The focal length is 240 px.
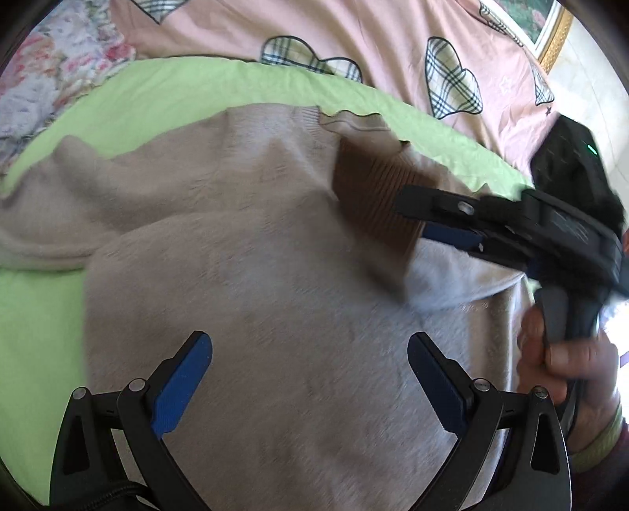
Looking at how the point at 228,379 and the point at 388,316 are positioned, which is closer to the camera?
the point at 228,379

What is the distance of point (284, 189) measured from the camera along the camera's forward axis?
175 millimetres

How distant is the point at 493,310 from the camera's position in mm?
226

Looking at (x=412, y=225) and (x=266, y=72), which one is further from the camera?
(x=266, y=72)

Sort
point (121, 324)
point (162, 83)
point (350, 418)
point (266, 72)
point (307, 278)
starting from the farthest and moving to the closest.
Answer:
point (266, 72), point (162, 83), point (307, 278), point (350, 418), point (121, 324)

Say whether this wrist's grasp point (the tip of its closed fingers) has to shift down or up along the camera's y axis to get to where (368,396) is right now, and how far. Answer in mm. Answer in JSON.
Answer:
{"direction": "down", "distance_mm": 52}

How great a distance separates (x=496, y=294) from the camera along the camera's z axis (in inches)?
9.41

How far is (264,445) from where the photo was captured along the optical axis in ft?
0.355

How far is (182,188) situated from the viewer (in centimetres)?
16.1

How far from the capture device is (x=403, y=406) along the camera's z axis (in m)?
0.144

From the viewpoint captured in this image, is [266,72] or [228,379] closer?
[228,379]

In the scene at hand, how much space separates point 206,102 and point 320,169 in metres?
0.184

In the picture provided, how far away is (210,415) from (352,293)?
0.411 ft

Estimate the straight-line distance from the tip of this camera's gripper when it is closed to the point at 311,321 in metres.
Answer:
0.025

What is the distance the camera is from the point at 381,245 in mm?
162

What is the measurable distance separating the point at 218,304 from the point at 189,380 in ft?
0.202

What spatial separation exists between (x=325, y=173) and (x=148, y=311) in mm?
183

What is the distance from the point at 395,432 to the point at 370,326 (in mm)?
82

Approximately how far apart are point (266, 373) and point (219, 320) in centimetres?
4.2

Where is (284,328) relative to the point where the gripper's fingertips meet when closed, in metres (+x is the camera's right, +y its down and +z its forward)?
(-0.017, 0.005, 0.016)

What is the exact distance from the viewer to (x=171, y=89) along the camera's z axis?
9.06 inches

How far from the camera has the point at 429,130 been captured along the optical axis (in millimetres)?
396

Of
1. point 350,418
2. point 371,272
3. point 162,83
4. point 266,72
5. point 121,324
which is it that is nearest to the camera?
point 121,324

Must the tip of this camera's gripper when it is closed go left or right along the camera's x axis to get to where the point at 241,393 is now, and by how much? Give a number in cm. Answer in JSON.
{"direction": "left", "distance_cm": 3.9}

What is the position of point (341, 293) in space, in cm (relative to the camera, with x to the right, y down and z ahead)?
(2.1, 2.0, 17.1)

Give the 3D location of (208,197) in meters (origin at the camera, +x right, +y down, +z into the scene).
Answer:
(-0.075, -0.049, 0.162)

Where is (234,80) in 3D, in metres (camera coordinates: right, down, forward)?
(-0.115, -0.276, 0.275)
